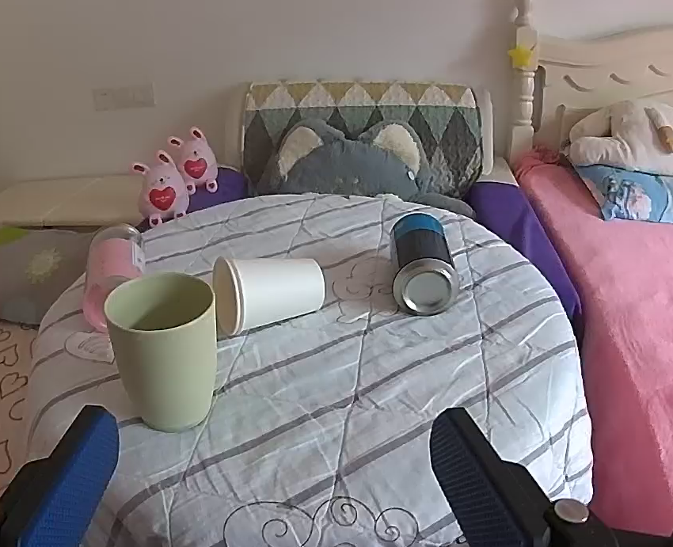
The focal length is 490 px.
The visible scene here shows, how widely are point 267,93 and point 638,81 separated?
114.6cm

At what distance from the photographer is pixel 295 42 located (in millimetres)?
1386

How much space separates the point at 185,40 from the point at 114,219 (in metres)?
0.640

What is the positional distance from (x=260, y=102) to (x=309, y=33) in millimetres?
285

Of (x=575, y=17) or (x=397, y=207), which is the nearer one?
(x=397, y=207)

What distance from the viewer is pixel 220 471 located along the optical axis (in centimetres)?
31.1

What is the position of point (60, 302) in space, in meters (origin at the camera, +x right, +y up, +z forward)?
(-0.319, -0.033, 0.502)

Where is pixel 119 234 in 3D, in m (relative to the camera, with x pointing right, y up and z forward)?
(-0.237, 0.044, 0.500)

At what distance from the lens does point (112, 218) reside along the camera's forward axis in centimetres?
134.8

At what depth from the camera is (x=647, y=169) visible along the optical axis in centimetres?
109.8

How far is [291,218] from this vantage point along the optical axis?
67.8cm

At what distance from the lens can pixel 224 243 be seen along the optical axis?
24.20 inches

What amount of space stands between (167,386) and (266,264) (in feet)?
0.539

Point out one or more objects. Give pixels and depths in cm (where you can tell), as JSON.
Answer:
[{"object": "striped quilt", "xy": [361, 395], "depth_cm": 37.5}, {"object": "grey cat cushion", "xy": [345, 157], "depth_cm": 117.8}, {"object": "pale green cup", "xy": [165, 351], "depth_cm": 29.6}, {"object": "white paper cup", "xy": [270, 294], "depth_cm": 43.1}, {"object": "dark can", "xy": [424, 264], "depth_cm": 45.1}, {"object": "pink bottle", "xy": [112, 274]}]

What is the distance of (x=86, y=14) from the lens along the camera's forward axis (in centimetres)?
139.3

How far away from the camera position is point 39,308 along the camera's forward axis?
44.66 inches

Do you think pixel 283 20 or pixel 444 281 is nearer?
pixel 444 281

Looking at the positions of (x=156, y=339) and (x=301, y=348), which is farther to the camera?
(x=301, y=348)
